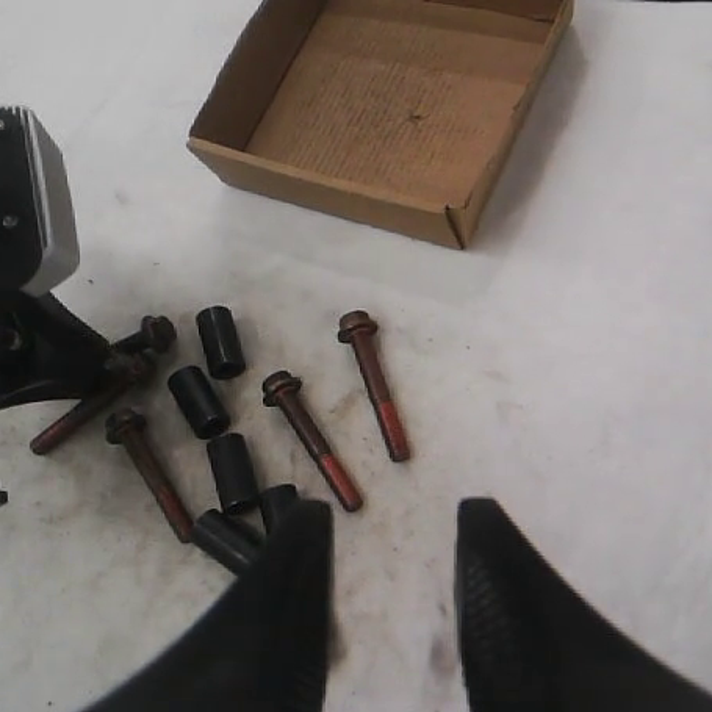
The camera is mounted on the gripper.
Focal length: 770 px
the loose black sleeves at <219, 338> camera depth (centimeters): 38.0
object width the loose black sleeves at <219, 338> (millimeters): 18
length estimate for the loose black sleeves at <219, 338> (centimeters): 3.6
